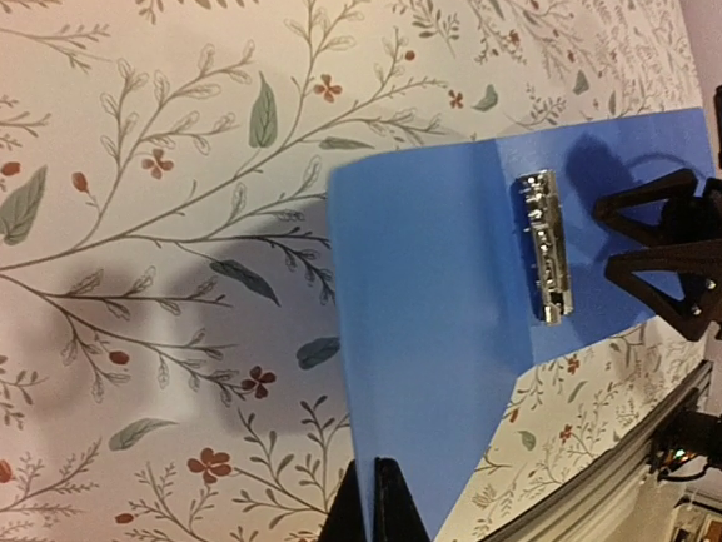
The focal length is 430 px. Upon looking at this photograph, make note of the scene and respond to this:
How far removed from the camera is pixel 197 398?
0.17 metres

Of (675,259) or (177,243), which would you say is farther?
(675,259)

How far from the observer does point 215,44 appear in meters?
0.16

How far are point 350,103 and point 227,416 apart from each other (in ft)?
0.52

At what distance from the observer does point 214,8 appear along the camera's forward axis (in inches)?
6.28

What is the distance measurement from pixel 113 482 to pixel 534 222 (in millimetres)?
269

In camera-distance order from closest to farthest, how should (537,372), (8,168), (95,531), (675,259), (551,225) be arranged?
(8,168), (95,531), (675,259), (551,225), (537,372)

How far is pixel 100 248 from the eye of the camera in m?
0.15

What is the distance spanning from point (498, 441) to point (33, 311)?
0.924ft

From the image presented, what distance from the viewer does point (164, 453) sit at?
0.16 m

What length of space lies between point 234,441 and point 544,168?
24.1 centimetres

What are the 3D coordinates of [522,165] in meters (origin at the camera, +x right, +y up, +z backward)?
(0.104, 0.067, -0.256)

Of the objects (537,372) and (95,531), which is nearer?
(95,531)

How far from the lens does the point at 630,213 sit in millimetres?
259

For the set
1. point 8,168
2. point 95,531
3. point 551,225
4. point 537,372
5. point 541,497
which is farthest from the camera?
point 541,497

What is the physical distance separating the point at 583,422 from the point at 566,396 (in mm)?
52

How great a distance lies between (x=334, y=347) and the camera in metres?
0.20

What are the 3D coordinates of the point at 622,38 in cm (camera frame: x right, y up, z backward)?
(28.2, 25.1, -35.4)

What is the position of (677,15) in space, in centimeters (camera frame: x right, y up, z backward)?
(52.5, 42.1, -48.2)

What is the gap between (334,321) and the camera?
0.665 ft

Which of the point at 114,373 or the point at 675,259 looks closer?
the point at 114,373

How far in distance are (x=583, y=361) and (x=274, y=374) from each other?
0.27 metres

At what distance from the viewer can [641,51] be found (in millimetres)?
381
